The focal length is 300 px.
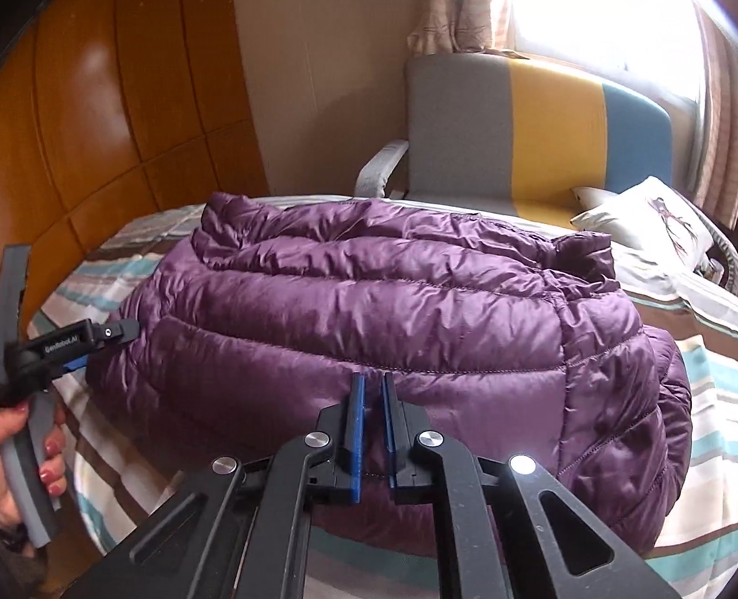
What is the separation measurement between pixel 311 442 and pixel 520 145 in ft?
3.52

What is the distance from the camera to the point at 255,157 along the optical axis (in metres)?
1.46

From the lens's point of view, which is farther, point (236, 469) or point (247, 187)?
point (247, 187)

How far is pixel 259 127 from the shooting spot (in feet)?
4.48

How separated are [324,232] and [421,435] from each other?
0.659 feet

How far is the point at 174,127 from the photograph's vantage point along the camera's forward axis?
91.4 cm

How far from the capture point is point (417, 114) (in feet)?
2.88

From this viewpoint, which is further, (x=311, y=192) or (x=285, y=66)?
(x=311, y=192)

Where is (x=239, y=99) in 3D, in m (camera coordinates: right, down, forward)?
(-0.694, -1.087, 1.213)

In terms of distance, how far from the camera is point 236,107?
4.002ft

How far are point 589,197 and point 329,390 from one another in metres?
1.03

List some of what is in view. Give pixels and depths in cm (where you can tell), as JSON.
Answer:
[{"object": "bed", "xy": [717, 372]}, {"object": "bright window", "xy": [601, 22]}, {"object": "chair", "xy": [539, 132], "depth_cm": 76.7}, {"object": "white printed pillow", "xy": [645, 224]}]

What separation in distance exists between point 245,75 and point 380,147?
883mm

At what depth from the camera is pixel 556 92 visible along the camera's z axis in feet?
2.21

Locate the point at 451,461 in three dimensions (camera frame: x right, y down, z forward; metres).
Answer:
(0.021, 0.041, 0.065)

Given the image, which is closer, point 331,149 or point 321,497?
point 321,497

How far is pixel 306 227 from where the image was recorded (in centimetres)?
24.9

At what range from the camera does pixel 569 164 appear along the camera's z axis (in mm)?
779
